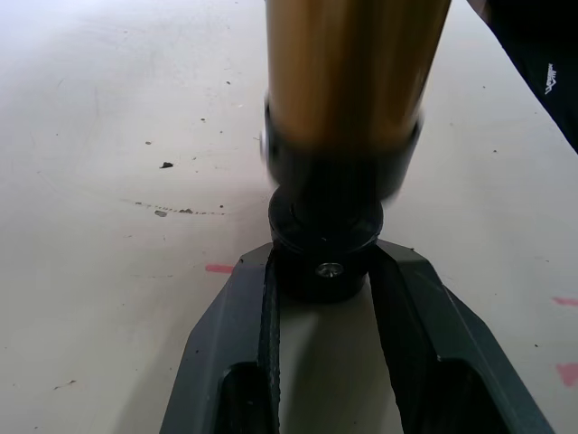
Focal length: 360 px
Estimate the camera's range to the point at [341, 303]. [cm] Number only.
9.6
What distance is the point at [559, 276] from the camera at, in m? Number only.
0.108
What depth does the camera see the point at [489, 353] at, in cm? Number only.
6.1
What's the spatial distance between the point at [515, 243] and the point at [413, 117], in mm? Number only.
80
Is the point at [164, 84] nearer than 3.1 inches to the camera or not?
no
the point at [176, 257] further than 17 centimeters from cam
no
